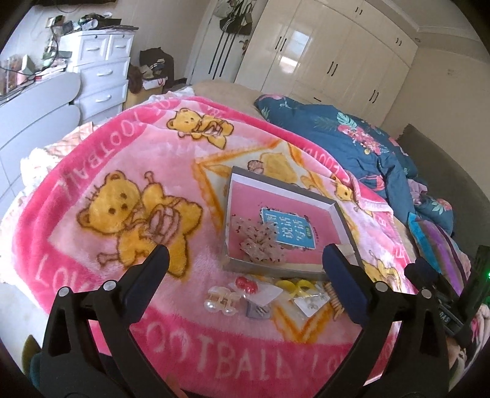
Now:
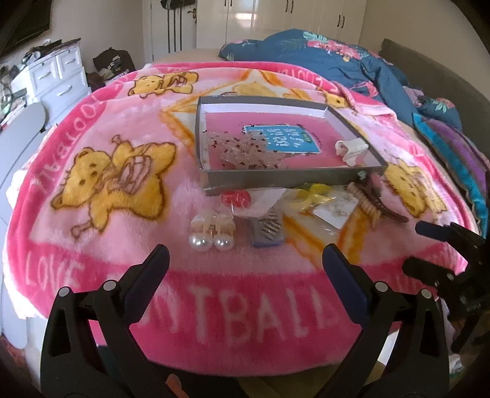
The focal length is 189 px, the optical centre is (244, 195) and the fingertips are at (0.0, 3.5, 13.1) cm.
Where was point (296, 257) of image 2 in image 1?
[273, 330]
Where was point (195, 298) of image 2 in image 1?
[201, 343]
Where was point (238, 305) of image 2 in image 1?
[228, 353]
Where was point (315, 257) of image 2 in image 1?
[286, 332]
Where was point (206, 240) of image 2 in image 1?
[217, 307]
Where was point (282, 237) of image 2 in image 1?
[268, 316]
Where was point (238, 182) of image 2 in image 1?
[248, 268]
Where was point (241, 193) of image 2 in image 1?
[251, 283]
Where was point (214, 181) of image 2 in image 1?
[232, 264]
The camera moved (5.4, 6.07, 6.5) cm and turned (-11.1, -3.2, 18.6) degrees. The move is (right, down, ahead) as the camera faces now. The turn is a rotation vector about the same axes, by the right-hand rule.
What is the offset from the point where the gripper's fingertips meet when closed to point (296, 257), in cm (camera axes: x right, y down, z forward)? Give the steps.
In image 1: (273, 330)
Lens distortion: too large to triangulate
Depth by eye ≈ 18.0 cm
Right of the camera ≈ 5.3 cm
Down from the camera ≈ 6.4 cm
Offset = (right, down, depth) - fingertips = (5.3, 6.4, 18.0) - (0.0, 3.5, 13.1) = (5.3, 2.9, 4.9) cm
Is that point where the fingertips would close? no
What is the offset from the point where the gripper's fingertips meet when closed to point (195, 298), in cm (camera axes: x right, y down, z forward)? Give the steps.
In image 1: (201, 343)
Lens distortion: too large to triangulate
Depth by eye ≈ 13.9 cm
Right of the camera ≈ -4.2 cm
Down from the camera ≈ 8.7 cm
Offset = (right, down, depth) - fingertips = (-4.2, 8.7, 13.9) - (0.0, 3.5, 13.1) = (-4.2, 5.2, 0.8) cm
Is that point where the fingertips would close? no
